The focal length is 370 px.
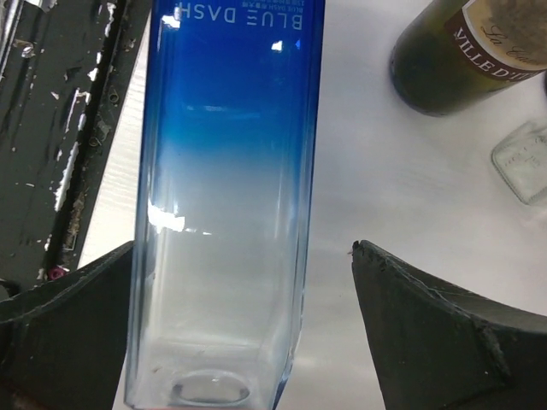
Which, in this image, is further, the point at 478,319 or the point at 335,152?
the point at 335,152

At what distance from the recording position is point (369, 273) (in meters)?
0.13

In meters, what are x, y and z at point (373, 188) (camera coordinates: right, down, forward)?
(0.072, -0.012, 0.271)

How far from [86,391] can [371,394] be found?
0.22 m

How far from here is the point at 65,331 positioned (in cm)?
8.3

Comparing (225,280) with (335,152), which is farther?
(335,152)

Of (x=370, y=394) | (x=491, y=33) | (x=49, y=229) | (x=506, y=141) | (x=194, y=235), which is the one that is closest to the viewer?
(x=194, y=235)

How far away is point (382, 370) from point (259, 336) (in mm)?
40

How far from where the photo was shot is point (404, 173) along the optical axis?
0.28 meters

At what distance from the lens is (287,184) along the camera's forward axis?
0.394 ft

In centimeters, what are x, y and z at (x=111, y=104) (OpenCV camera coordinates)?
(-11.3, -7.0, 25.0)

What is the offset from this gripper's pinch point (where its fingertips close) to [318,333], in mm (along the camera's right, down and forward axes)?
(42, 72, 108)

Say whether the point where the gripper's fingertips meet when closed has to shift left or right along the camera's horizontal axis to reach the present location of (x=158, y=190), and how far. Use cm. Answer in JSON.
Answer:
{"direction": "left", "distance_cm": 2.6}

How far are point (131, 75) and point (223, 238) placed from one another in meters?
0.19

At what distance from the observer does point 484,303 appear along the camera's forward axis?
87 mm

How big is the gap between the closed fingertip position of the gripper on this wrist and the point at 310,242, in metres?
0.12

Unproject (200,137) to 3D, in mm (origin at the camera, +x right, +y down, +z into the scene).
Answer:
(-23, -22, 117)

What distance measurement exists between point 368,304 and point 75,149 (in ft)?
0.69

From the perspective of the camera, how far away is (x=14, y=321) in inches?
2.66

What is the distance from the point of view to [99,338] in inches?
3.98

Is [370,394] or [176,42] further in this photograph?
[370,394]

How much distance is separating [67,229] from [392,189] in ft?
0.75

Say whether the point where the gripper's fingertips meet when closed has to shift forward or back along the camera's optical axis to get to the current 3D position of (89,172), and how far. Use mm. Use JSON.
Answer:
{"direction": "forward", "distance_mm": 96}

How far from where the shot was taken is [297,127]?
12.2cm

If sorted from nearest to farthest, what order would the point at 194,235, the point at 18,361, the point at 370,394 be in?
1. the point at 18,361
2. the point at 194,235
3. the point at 370,394

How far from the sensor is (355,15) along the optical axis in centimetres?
27.9

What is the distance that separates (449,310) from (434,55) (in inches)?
7.60
